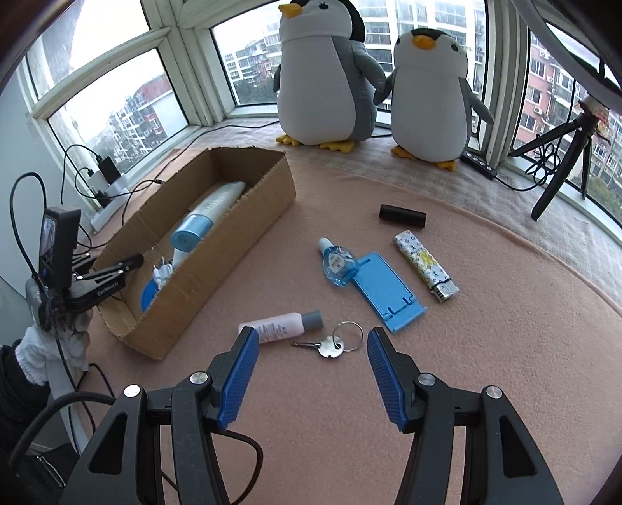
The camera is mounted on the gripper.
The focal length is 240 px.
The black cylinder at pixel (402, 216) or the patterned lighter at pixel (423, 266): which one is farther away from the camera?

black cylinder

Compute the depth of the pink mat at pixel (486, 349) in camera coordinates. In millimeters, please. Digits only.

160

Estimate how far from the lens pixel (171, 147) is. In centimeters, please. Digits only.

53

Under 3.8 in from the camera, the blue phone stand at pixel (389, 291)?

No.

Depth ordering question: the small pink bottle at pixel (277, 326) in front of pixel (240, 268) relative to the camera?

Yes.

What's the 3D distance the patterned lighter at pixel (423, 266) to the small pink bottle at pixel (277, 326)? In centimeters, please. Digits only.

14

